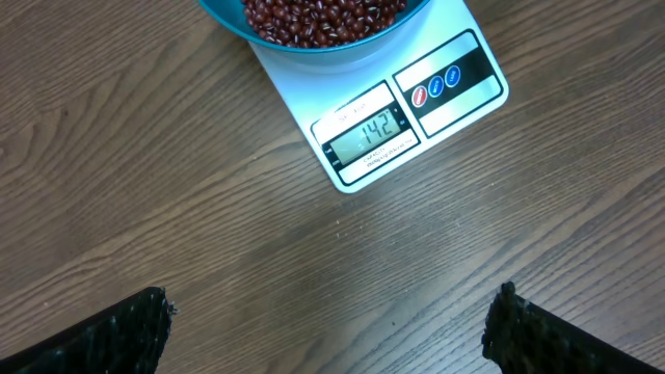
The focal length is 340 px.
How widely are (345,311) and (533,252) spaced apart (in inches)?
6.33

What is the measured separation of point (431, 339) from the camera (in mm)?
280

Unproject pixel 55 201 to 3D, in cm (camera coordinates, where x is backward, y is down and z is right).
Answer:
(-29.6, 1.1, -24.7)

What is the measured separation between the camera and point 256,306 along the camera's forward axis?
288 mm

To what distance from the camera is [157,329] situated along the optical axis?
90mm

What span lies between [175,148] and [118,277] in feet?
0.413

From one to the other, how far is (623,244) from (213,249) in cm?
33.6

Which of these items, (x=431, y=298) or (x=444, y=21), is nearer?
(x=444, y=21)

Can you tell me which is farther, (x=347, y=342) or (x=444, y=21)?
(x=347, y=342)

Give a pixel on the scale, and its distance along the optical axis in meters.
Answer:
(456, 104), 0.256 meters

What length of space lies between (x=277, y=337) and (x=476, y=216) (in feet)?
0.638

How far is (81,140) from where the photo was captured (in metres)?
0.293

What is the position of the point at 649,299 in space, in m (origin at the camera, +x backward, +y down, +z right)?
(-0.267, 0.089, 0.252)

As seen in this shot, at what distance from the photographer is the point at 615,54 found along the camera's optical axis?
262 millimetres

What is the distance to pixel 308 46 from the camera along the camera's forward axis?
21.6cm

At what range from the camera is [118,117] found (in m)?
0.290

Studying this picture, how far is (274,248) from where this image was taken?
0.936 ft
